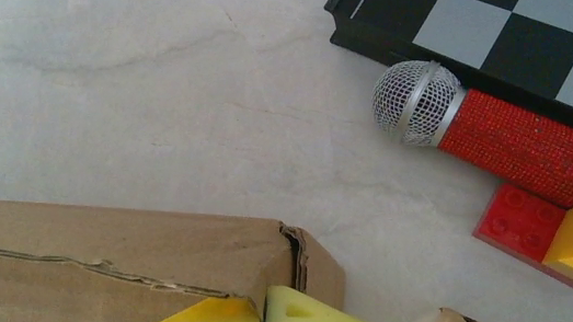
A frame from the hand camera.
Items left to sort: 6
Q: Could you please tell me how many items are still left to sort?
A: 6 items
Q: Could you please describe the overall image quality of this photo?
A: Slightly soft and grainy
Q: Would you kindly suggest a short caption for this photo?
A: Sparkly microphone beside a checkered board
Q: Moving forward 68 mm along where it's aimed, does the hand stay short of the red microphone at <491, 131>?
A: yes
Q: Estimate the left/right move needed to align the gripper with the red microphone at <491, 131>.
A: To be in line with the red microphone at <491, 131>, the fingertips should slide 122 mm to the right.
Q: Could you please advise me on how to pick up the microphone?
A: Please grip it gently around its red handle and avoid pressing on the mesh head.
